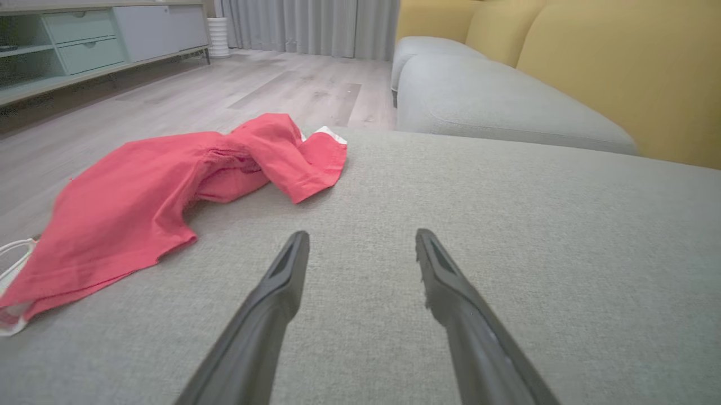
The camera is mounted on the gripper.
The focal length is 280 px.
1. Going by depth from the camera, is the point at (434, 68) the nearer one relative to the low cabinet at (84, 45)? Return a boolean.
true
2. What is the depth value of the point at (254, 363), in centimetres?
The point at (254, 363) sits about 6.0 cm away.
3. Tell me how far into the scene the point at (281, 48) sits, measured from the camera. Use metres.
That's 3.506 m.
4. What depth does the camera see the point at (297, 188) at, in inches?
Looks like 10.3 in.
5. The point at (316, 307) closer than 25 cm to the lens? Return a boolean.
true
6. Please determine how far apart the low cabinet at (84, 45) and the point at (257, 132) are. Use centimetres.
roughly 205.7 cm
